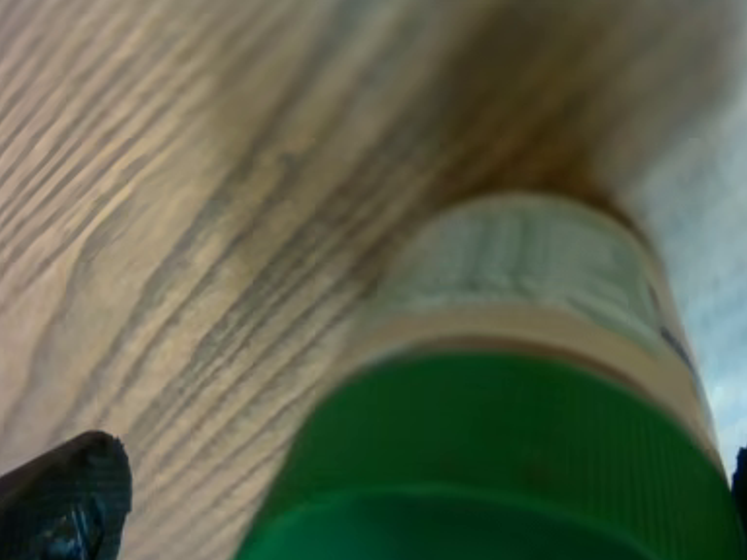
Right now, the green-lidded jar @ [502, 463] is 0.031 m from the gripper tips.
